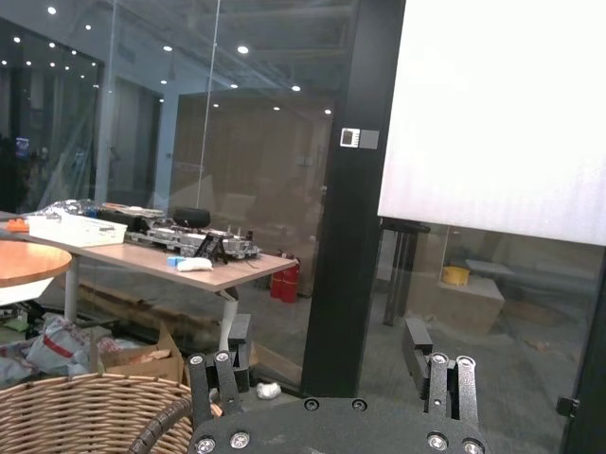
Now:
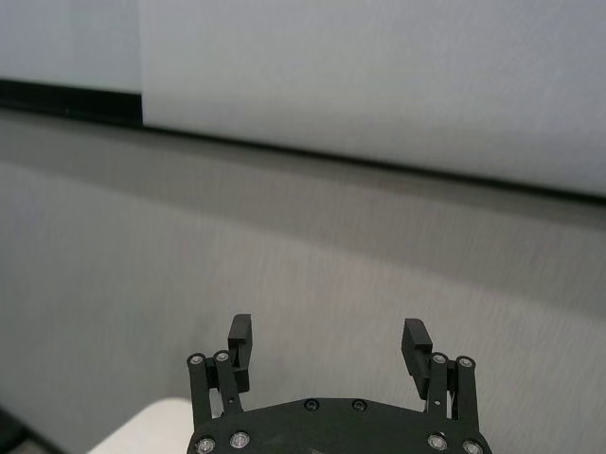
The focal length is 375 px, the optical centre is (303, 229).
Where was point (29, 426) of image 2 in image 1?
out of view
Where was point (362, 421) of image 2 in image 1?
on the gripper
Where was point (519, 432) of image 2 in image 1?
out of view
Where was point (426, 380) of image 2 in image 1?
on the gripper
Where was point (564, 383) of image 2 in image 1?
out of view
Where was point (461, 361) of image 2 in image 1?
on the gripper
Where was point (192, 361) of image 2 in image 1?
on the gripper
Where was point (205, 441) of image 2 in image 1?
on the gripper
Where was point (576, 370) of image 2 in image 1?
out of view
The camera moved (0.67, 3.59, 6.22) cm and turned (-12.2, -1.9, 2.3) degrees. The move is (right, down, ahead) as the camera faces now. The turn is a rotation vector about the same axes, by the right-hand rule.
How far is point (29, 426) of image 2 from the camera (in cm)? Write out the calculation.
In image 1: out of view, so can't triangulate
Depth: about 107.1 cm
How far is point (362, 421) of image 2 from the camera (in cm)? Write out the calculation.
In image 1: it moves with the camera, so can't triangulate
Depth: about 10.6 cm
